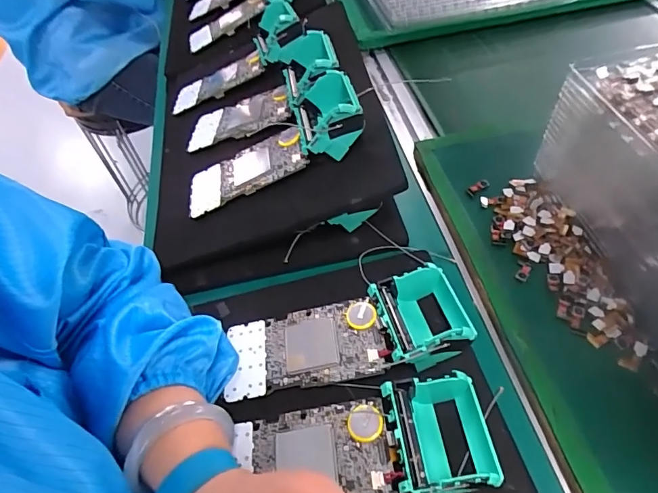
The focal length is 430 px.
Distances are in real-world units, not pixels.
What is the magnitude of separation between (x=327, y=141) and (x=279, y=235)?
95 mm

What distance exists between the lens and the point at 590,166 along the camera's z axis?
14.08 inches

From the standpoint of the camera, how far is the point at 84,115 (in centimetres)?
110.1

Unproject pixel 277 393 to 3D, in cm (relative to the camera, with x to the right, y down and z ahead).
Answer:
(-3.9, 11.1, 32.4)

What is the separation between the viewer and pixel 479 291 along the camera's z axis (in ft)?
1.22

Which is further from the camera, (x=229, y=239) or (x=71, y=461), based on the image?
(x=229, y=239)

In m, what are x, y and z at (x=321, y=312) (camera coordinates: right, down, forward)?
(-0.006, 0.055, 0.358)

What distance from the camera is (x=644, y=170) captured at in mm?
318

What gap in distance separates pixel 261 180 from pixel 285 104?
0.10 m

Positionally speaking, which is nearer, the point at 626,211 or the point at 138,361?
the point at 138,361

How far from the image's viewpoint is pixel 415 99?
1.874ft

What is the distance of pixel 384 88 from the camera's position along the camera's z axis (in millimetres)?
576

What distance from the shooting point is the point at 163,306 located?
0.31 metres

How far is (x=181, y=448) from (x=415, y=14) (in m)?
0.67

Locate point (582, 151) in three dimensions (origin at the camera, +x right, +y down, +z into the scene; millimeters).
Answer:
(213, -80, 363)

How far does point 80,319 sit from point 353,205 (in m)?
0.22

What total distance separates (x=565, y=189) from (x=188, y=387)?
0.36 meters

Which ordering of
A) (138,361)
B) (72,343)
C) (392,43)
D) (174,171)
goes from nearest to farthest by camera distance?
(138,361) < (72,343) < (174,171) < (392,43)

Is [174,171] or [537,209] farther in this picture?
[174,171]

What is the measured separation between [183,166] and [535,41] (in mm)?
524

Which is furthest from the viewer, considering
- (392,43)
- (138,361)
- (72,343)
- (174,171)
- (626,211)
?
(392,43)

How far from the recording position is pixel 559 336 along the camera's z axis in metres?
0.33

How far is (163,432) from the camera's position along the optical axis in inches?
10.28
